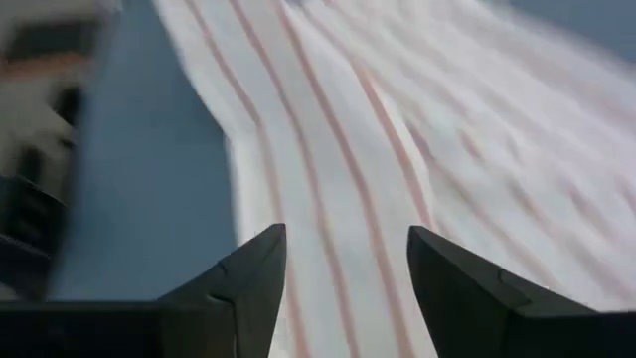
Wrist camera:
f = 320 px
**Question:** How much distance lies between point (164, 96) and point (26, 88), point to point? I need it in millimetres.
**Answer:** 141 millimetres

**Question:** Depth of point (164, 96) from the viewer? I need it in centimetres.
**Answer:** 29.8 centimetres

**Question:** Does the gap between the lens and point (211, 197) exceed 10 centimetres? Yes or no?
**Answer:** Yes

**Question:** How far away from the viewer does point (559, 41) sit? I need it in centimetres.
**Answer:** 31.6 centimetres

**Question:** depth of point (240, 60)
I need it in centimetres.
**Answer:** 32.1 centimetres

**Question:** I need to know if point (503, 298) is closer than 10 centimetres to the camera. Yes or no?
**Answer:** Yes

